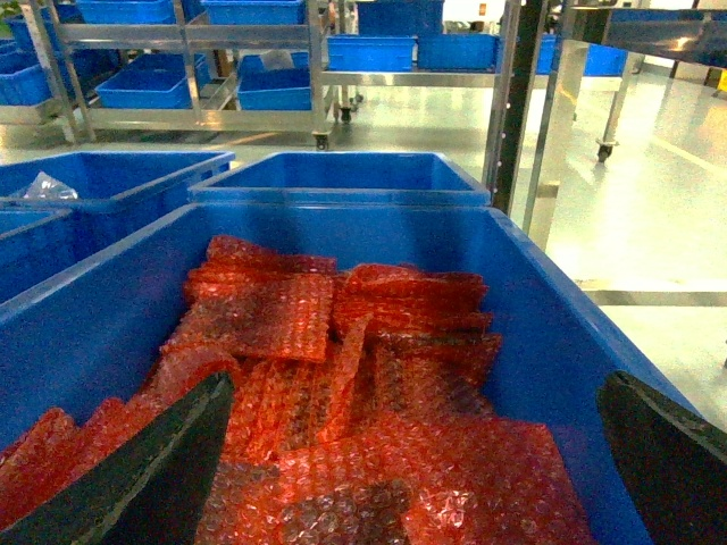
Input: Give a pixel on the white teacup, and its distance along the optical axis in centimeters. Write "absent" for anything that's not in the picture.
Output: absent
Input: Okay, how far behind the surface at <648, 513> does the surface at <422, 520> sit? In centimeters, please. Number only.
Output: 12.8
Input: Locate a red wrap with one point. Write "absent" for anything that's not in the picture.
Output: <341, 385>
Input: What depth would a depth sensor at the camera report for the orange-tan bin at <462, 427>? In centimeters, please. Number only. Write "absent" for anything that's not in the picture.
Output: absent
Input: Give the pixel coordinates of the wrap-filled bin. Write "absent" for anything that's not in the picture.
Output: <568, 341>
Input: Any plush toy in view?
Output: No
